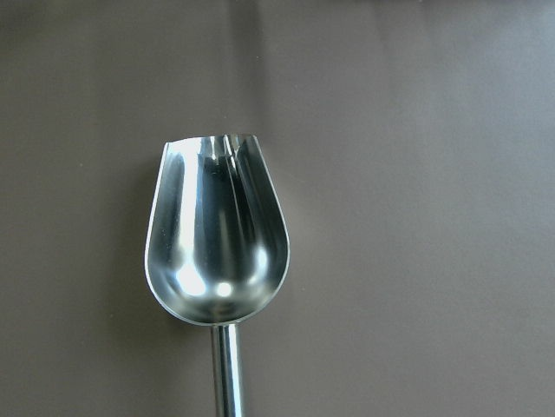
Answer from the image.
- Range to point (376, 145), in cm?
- around 31.9 cm
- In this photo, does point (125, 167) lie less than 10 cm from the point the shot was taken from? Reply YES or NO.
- NO
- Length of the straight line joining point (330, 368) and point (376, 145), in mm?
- around 173 mm
